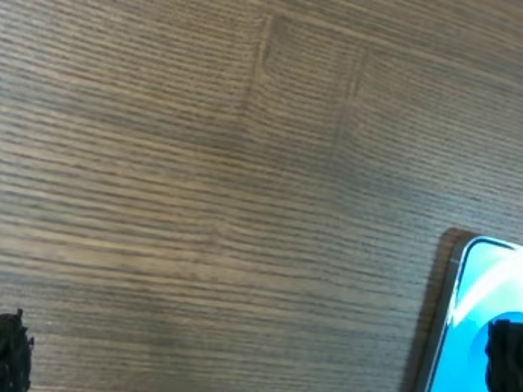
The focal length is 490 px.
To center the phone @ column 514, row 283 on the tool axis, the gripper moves 10 centimetres right and 6 centimetres down.
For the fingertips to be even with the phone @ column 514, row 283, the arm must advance 9 centimetres.
